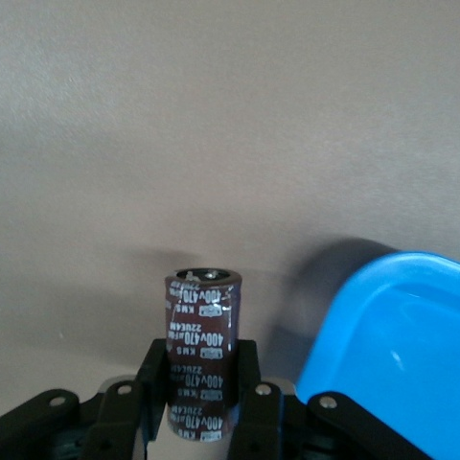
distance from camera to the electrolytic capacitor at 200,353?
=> 13.1 centimeters.
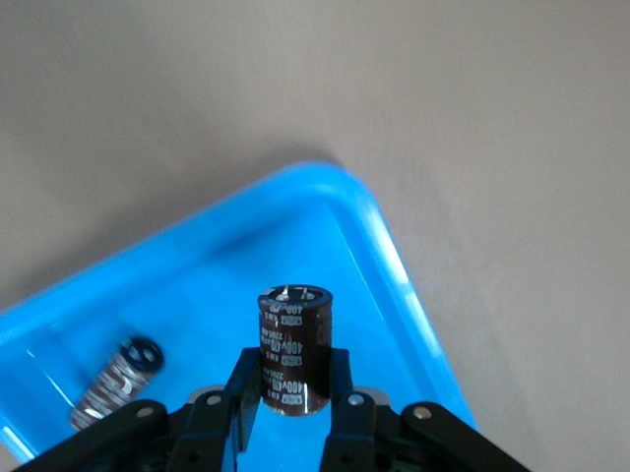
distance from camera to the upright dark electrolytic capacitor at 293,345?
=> 13.9 centimeters.
